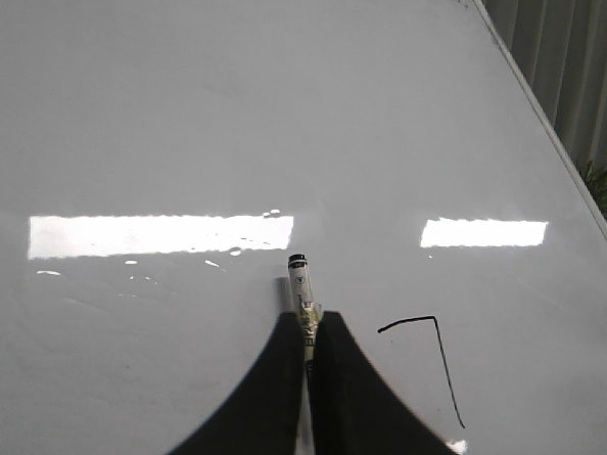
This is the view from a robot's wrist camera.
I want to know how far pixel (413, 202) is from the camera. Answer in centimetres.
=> Approximately 50.1 centimetres.
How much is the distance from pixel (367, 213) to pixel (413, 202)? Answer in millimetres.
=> Approximately 64 millimetres.
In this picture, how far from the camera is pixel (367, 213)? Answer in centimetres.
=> Approximately 46.4 centimetres.
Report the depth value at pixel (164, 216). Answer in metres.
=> Approximately 0.366 metres.
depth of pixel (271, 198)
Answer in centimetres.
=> Approximately 41.9 centimetres.
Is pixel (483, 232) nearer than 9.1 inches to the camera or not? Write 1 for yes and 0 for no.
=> 0
